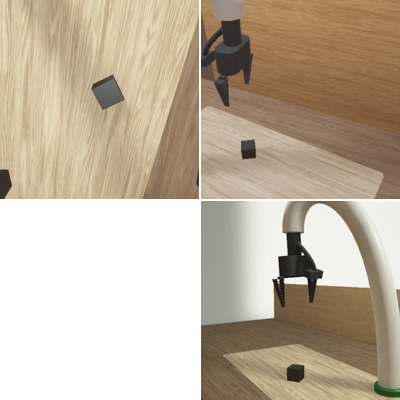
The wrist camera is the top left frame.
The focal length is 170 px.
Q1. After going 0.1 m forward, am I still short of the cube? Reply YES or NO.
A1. YES

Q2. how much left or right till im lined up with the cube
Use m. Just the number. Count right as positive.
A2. 0.014

